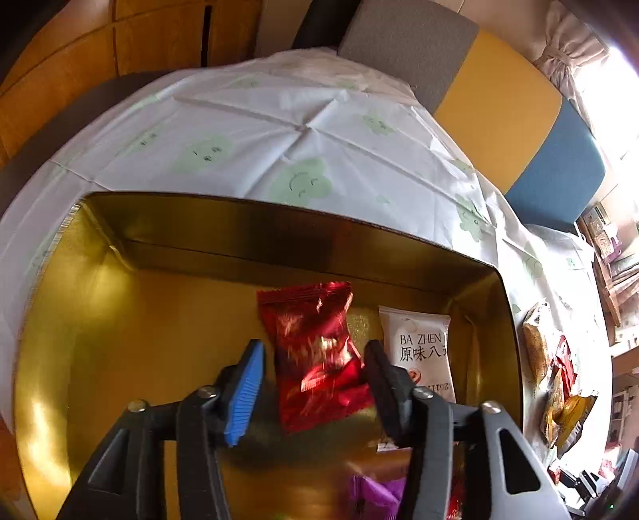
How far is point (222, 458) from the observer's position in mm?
97

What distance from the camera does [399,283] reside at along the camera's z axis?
0.504 ft

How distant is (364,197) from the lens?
0.645 ft

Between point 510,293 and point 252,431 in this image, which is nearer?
point 252,431

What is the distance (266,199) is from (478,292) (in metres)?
0.168

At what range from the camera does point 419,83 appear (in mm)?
521

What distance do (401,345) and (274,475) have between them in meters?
0.101

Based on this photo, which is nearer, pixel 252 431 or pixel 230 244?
pixel 252 431

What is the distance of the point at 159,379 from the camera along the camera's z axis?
10.7 cm

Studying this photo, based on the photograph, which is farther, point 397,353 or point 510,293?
point 510,293

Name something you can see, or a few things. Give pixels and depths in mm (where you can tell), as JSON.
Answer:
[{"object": "white packet", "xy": [419, 348], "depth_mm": 127}, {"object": "purple packet", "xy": [376, 496]}, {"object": "box", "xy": [140, 340], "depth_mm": 113}, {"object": "red foil packet", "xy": [312, 320], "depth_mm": 119}]

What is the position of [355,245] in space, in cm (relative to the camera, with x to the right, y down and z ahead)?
(2.2, -1.8, 12.9)

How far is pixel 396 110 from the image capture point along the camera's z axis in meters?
0.293

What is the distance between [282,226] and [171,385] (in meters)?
0.105

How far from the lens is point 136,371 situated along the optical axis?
0.105 metres

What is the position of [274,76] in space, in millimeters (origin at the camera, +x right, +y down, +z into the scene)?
(-64, -331, 297)

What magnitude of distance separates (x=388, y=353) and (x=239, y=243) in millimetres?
104

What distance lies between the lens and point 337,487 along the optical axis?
0.329 feet
